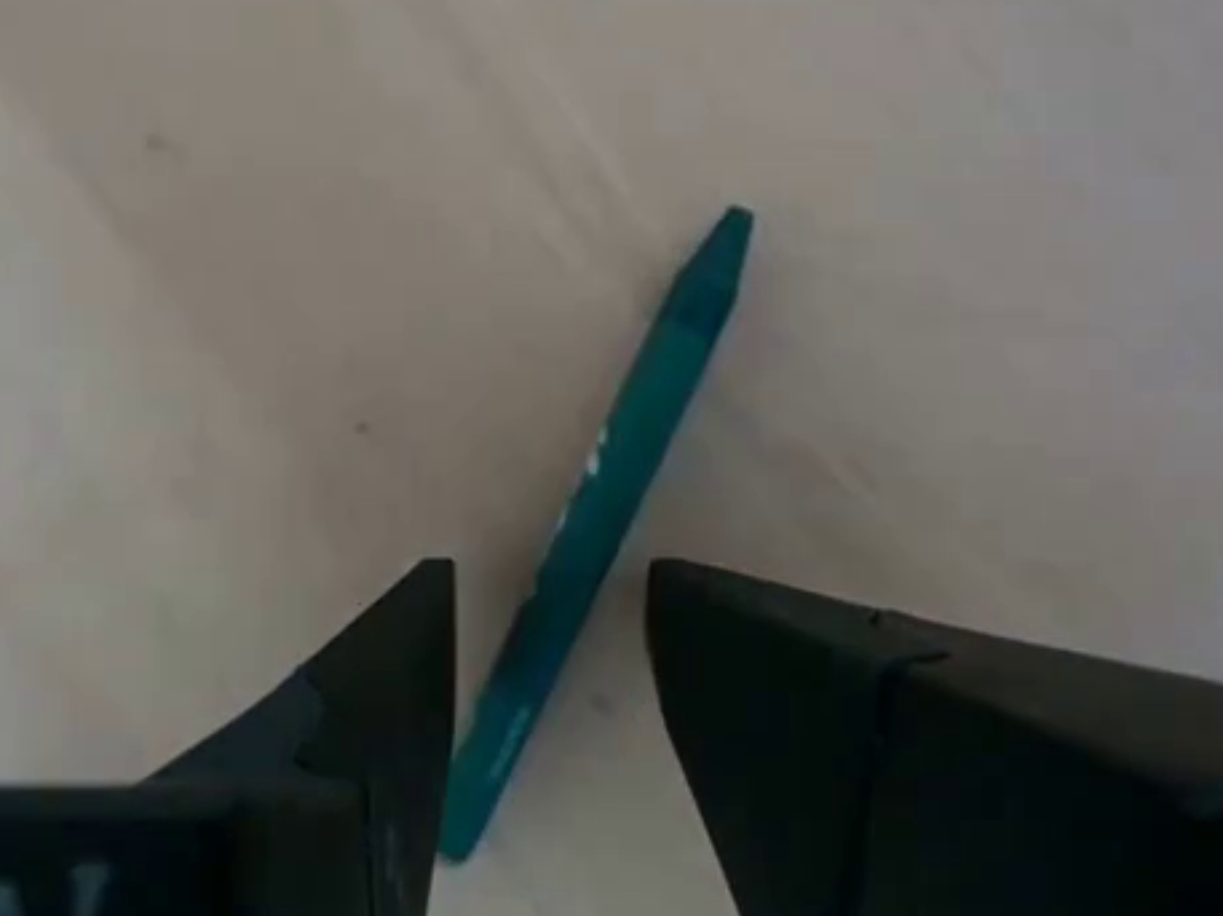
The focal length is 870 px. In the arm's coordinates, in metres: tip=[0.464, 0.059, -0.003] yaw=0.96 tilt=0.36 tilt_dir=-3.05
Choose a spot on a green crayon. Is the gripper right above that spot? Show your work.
Green crayon: at (603, 510)
Going straight down, the gripper lands at: (579, 576)
Offset right in the image ≈ 0.004 m
Offset up in the image ≈ 0.009 m
Image right, in the arm's axes = (cos(yaw), sin(yaw)) = (cos(0.96), sin(0.96)) = (0.574, 0.819)
Image up, in the arm's axes = (-sin(yaw), cos(yaw)) = (-0.819, 0.574)
Move = offset right × image right + offset up × image up = 0.004 × (0.574, 0.819) + 0.009 × (-0.819, 0.574) = (-0.005, 0.008) m
Target = tip + move = (0.464, 0.059) + (-0.005, 0.008) = (0.459, 0.067) m
Length of the move = √((-0.005)² + 0.008²) = 0.009 m
Lined up (within 0.02 m)? 0.009 < 0.02, so yes
